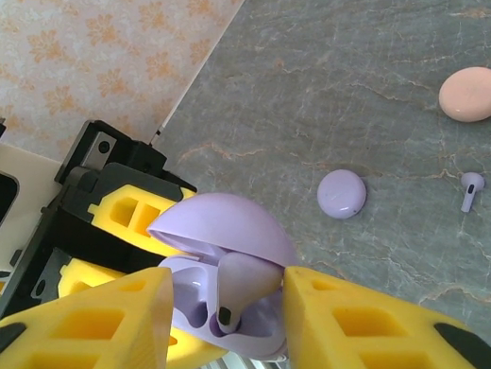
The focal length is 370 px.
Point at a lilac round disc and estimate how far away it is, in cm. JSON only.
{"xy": [341, 191], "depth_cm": 36.1}
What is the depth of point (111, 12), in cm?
62.8
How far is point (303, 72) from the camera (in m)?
0.484
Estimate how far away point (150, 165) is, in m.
0.188
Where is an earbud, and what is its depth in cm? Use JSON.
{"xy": [248, 278], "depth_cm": 9.4}
